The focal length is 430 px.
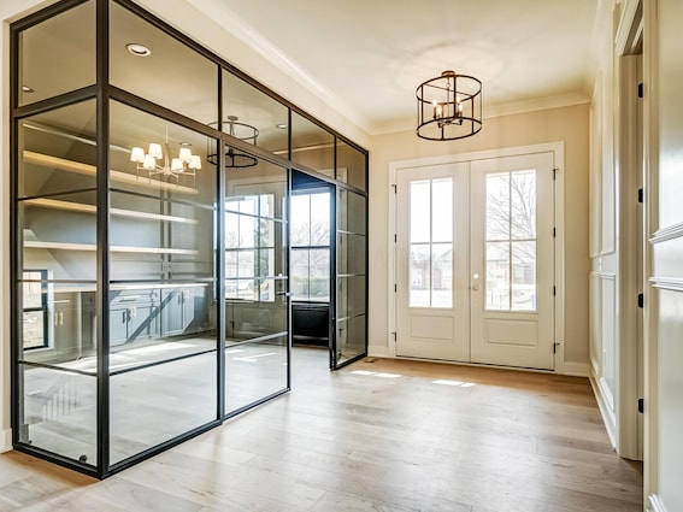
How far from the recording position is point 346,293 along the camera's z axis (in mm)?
5255

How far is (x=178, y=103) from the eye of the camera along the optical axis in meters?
2.99

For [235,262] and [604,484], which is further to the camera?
[235,262]

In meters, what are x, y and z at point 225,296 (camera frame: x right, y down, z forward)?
(-0.89, 0.32, 3.35)

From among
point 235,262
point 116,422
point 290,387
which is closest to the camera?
point 116,422

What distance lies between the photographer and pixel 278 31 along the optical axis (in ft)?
11.2

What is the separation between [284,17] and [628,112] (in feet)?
8.03

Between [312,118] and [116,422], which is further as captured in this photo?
[312,118]

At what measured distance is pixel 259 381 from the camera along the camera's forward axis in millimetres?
3864

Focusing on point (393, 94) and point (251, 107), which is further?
point (393, 94)

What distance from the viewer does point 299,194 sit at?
605cm

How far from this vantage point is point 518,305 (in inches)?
191

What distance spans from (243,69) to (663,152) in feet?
9.67

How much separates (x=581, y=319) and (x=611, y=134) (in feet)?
7.50

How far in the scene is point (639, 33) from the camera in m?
2.36

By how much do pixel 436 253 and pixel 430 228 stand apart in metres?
0.33

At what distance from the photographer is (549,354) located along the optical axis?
472cm

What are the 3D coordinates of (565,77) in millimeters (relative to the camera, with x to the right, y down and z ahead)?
(2234, -1776, 4194)

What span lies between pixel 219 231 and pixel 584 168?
387 cm

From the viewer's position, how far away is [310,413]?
3.47 metres

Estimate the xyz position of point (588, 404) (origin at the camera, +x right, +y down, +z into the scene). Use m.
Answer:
(2.14, 1.28, 3.63)

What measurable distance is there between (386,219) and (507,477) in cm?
366

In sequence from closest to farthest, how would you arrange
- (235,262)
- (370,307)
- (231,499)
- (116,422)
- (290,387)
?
(231,499), (116,422), (235,262), (290,387), (370,307)
